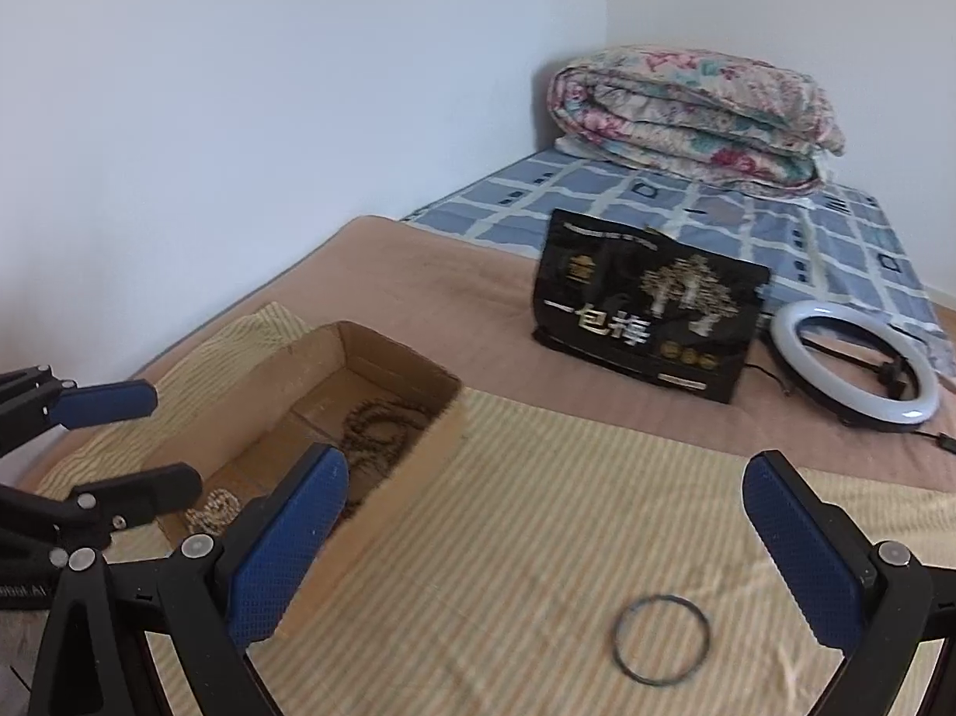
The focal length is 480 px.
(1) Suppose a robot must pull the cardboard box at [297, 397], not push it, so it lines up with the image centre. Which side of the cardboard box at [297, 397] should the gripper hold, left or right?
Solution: right
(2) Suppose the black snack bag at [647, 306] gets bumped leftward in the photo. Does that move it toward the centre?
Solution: yes
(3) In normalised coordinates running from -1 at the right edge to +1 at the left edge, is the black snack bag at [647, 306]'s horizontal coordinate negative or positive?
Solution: negative
